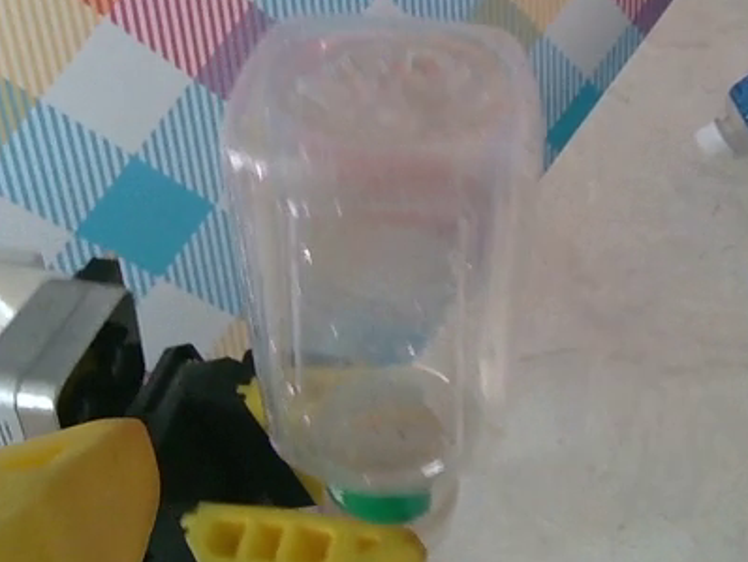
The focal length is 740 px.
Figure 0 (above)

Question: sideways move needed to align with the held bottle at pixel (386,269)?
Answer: Left 1.9 cm

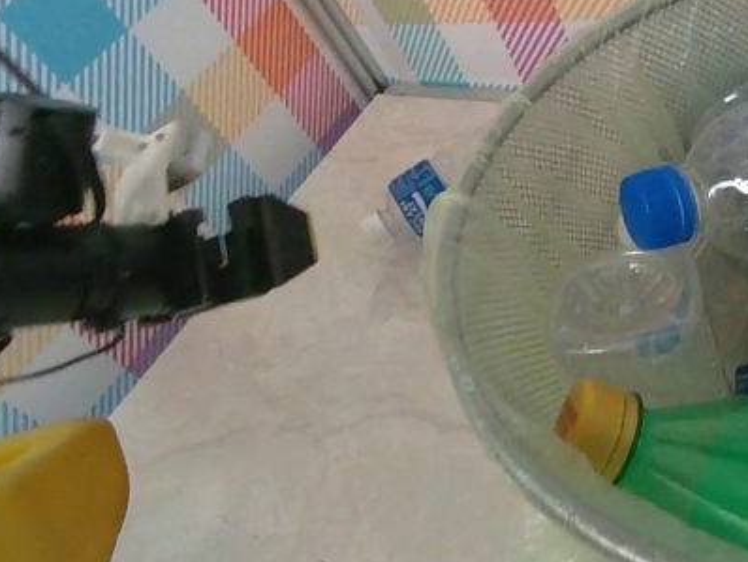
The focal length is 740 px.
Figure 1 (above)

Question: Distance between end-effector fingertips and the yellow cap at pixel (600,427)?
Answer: About 13.8 cm

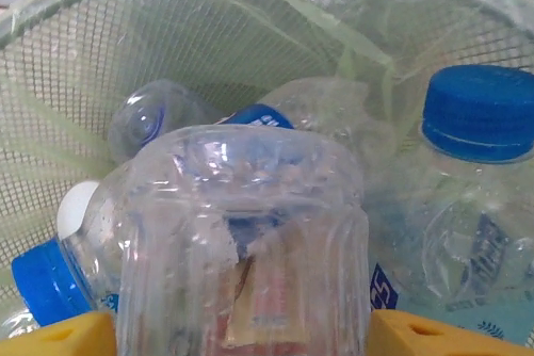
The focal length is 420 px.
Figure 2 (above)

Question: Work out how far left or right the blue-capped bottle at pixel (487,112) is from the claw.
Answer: Right 7.2 cm

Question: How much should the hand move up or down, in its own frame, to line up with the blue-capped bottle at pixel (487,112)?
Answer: Up 3.6 cm

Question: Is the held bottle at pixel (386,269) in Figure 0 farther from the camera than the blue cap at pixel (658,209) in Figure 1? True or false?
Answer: False

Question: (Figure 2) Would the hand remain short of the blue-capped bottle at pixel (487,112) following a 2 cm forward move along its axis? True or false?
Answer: True

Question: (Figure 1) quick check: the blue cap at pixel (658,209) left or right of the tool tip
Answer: Right

